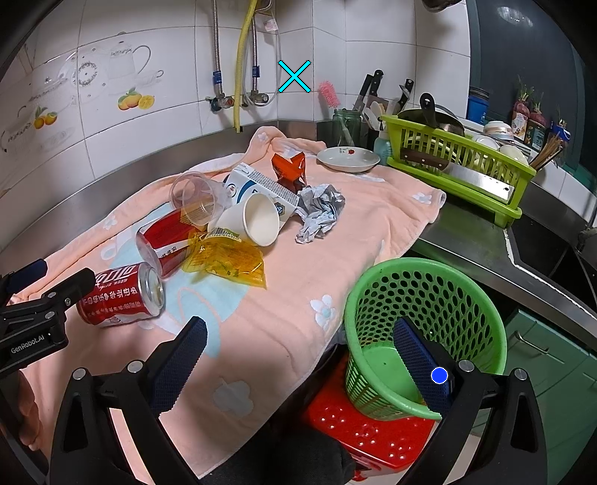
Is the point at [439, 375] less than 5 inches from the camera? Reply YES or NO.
YES
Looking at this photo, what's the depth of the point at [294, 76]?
24.0 inches
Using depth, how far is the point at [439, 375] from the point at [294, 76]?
33.4 inches
